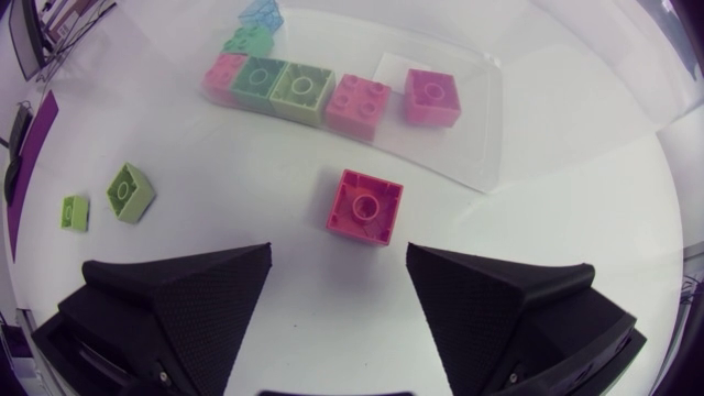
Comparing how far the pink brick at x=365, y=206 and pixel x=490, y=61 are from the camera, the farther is pixel x=490, y=61.
